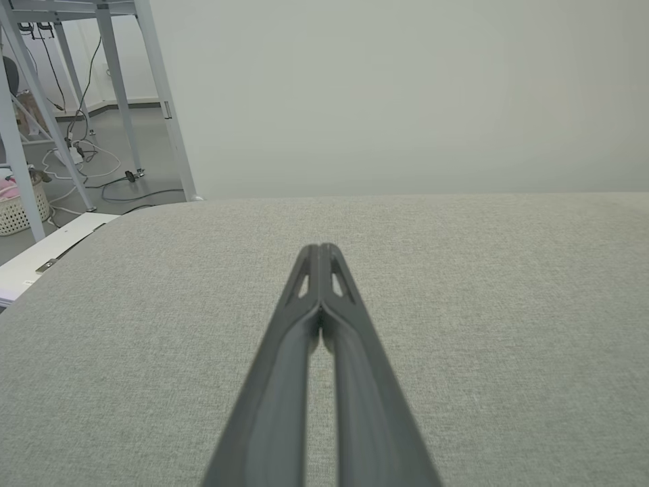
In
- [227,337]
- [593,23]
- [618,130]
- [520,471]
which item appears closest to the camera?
[520,471]

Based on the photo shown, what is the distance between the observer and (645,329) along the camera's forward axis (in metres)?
0.260

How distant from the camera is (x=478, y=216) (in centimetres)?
41.5

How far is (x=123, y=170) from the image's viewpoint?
1.619 m

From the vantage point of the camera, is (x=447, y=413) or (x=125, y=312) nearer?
(x=447, y=413)

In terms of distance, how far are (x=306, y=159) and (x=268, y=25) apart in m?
0.254

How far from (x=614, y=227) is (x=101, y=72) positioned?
10.761ft

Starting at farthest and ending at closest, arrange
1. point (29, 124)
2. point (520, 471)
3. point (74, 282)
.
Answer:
1. point (29, 124)
2. point (74, 282)
3. point (520, 471)

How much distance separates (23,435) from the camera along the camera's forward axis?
0.203 m

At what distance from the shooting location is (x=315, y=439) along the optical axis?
20.5 centimetres

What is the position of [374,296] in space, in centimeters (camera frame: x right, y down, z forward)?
(4.4, 4.7, 29.6)

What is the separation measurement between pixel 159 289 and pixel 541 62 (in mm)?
689

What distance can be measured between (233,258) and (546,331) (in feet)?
0.943

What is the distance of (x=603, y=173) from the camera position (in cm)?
67.1

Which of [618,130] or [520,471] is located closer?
[520,471]

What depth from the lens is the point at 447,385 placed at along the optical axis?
0.230 metres

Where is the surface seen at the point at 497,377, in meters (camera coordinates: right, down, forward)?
(0.119, 0.092, 0.234)

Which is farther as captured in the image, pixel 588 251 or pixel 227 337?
pixel 588 251

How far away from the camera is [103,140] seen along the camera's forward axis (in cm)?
205.5

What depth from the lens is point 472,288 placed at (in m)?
0.302

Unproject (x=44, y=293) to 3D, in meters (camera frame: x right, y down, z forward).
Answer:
(-0.297, 0.054, 0.329)

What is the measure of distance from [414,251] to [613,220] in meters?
0.258
